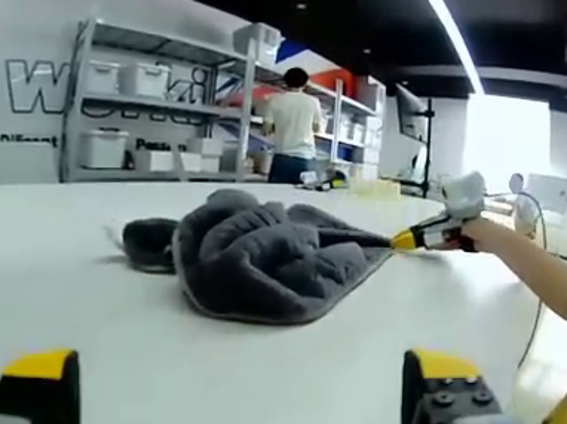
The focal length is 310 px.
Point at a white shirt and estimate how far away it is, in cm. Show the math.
Location: (294, 111)
Edge pixels: (265, 119), (312, 126)
Size in the image = sqrt((312 - 265)**2 + (126 - 119)**2) = 48 px
Real size ~ 40.9 cm
Depth = focal length * real size / size in the image = 310 * 40.9 / 48 = 264.1 cm
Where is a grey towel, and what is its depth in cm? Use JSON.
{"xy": [254, 263], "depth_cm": 26.2}
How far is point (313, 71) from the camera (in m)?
4.503
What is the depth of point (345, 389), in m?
0.174
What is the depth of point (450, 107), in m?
5.091
